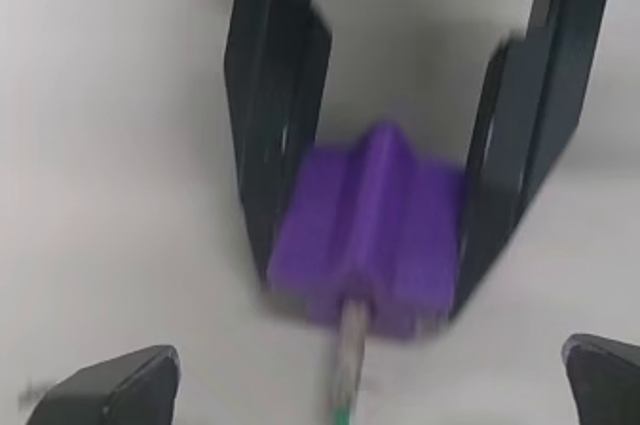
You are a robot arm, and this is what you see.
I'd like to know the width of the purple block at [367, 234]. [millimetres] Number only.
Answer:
28
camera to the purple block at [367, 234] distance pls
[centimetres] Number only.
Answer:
12.0
